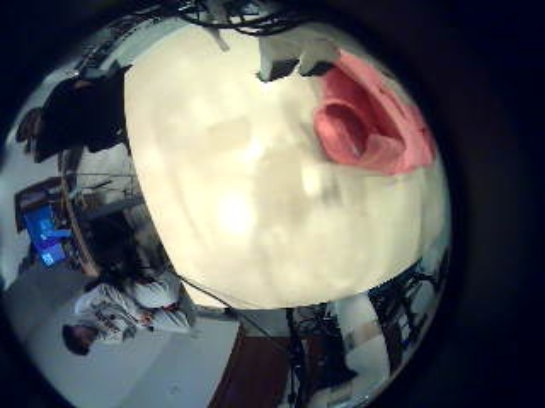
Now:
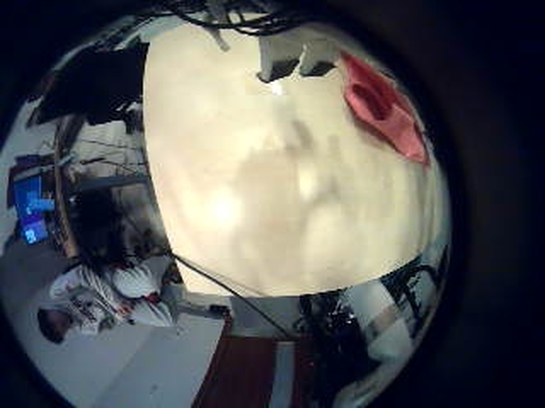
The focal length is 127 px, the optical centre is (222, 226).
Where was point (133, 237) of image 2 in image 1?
[148, 250]
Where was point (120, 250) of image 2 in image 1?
[133, 263]
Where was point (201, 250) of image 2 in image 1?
[199, 276]
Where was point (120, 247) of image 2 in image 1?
[134, 259]
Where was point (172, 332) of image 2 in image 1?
[190, 336]
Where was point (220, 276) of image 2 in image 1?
[218, 292]
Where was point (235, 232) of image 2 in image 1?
[221, 265]
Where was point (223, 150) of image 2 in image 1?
[202, 208]
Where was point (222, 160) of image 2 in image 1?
[202, 215]
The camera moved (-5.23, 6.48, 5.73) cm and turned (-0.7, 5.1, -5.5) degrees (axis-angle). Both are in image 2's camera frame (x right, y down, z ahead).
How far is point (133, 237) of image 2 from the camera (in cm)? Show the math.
Same point in image 1: (148, 250)
Lens distortion: too large to triangulate
Depth by eye ≈ 143.2 cm
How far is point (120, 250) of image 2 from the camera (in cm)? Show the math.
Same point in image 1: (133, 263)
Lens distortion: too large to triangulate
Depth by eye ≈ 156.3 cm
